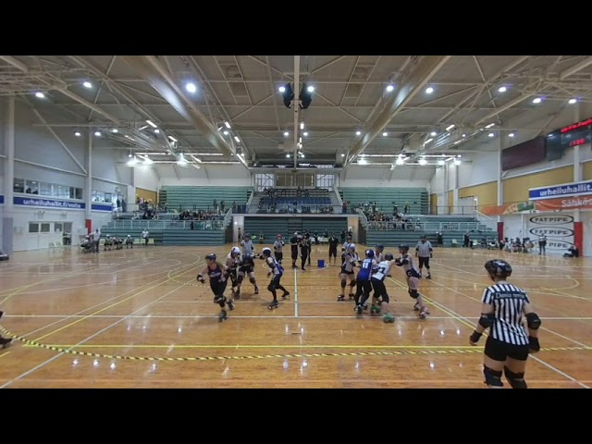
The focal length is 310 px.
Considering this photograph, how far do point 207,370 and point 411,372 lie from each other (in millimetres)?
3252

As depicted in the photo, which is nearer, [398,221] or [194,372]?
[194,372]

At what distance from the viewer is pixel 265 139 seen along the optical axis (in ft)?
113

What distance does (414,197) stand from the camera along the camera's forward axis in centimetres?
4709

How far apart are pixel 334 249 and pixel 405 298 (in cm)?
844

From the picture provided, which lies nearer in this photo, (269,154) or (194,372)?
(194,372)

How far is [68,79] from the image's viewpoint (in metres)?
18.0

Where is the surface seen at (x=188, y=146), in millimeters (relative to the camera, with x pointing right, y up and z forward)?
(-12777, 8939, 36750)

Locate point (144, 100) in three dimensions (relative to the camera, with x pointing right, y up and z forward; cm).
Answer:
(-1117, 898, 2289)

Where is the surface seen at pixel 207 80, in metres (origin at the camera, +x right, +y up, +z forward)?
(-5.42, 8.72, 19.03)

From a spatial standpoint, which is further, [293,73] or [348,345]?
[293,73]

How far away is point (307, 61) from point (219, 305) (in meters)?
13.3

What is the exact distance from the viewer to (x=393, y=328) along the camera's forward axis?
7.16 meters

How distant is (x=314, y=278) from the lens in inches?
542

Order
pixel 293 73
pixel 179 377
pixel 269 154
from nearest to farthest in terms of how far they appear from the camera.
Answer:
1. pixel 179 377
2. pixel 293 73
3. pixel 269 154

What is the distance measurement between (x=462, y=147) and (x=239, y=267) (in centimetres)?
3488

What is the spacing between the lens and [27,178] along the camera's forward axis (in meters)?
24.7

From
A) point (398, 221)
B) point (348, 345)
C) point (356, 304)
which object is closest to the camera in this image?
point (348, 345)

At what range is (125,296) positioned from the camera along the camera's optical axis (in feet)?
33.5

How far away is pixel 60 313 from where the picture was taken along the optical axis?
8.30 metres

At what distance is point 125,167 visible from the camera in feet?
127

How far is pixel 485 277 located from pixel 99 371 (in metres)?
14.9

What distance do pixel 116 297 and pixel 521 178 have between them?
109 feet
